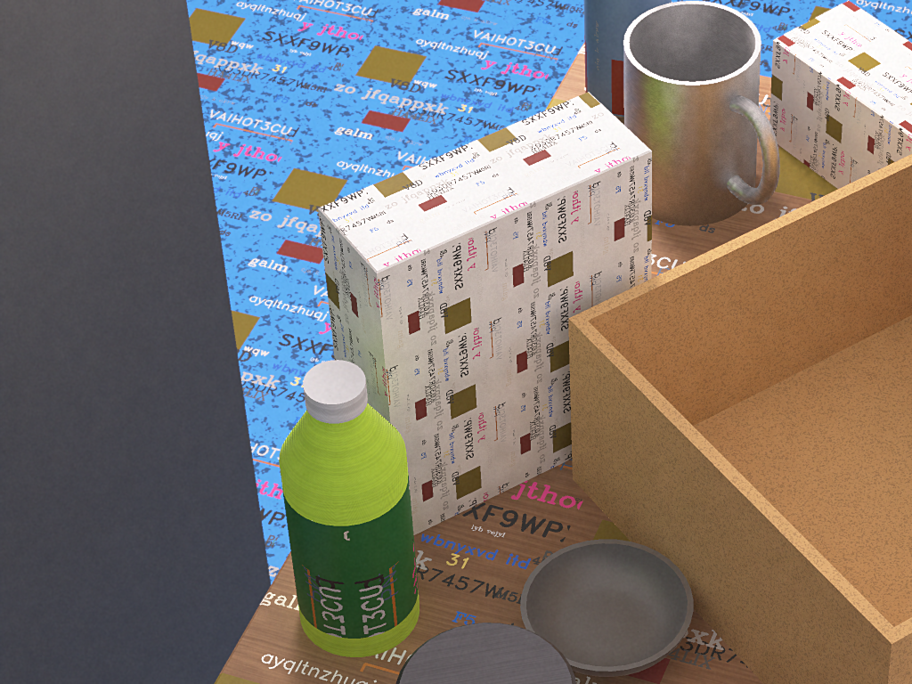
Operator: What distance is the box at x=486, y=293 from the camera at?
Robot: It's about 1.36 metres away.
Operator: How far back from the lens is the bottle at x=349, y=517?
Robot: About 1.31 metres.
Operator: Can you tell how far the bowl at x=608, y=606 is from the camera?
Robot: It's about 1.40 metres away.
